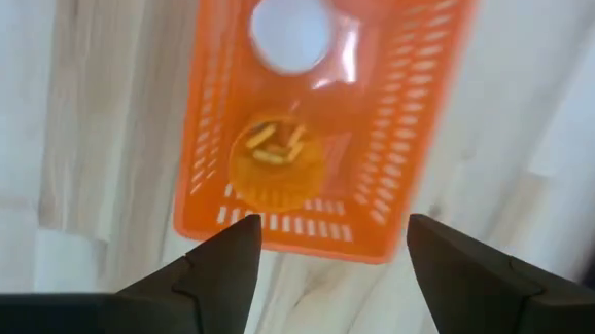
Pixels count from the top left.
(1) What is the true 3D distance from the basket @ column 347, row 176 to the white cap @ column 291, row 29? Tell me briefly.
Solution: roughly 9.5cm
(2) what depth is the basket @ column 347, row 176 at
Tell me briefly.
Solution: 21.6cm, roughly.
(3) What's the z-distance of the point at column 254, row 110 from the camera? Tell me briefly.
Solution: Roughly 20.0cm from the viewpoint.
